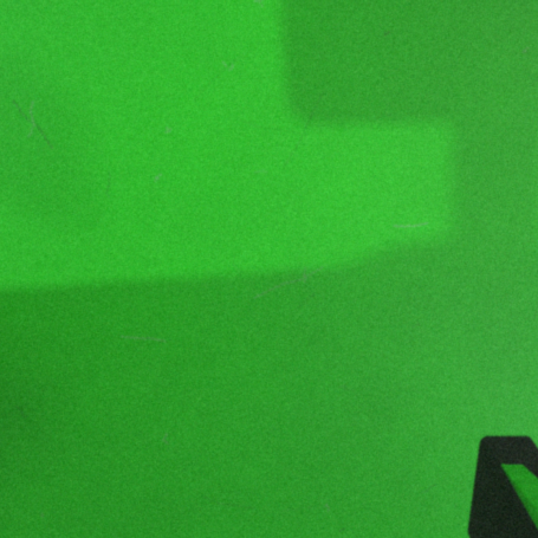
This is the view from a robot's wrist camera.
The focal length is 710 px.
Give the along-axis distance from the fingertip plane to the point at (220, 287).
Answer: 0.035 metres
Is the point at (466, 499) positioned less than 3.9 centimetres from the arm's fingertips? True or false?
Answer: false
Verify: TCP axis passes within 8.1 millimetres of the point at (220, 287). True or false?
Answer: false
